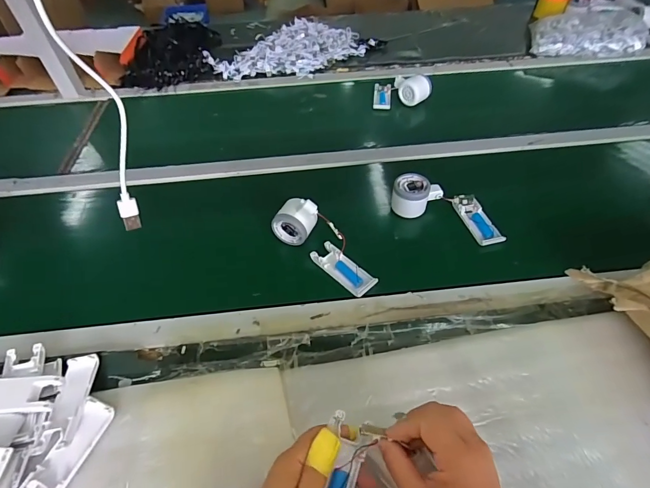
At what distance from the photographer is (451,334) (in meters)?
0.472

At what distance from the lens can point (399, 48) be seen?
1053mm

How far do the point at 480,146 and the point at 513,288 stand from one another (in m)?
0.327

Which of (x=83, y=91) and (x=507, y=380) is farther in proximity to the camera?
(x=83, y=91)

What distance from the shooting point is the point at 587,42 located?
939 mm

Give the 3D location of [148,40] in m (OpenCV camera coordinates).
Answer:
(-0.502, -0.579, 1.040)

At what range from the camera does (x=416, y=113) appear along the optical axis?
2.796 feet

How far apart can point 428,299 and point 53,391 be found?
1.559 ft

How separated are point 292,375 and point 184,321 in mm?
167

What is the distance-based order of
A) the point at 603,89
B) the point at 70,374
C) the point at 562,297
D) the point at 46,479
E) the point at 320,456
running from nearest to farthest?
the point at 320,456
the point at 46,479
the point at 70,374
the point at 562,297
the point at 603,89

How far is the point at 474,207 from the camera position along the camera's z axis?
613mm

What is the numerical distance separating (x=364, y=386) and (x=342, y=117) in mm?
619

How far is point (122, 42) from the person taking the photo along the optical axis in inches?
38.78

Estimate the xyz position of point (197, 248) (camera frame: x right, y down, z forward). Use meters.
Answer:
(-0.294, 0.010, 0.845)

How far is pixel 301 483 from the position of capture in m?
0.283

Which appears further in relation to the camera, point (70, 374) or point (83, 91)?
point (83, 91)

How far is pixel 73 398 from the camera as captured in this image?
413 millimetres

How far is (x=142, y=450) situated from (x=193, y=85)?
845 millimetres

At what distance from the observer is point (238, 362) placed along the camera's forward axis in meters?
0.454

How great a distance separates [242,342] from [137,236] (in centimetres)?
45.3

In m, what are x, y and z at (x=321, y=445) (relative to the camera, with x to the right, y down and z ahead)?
(-0.003, 0.165, 0.299)

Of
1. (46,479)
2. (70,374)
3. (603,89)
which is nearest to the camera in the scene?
(46,479)

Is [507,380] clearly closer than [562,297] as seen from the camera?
Yes
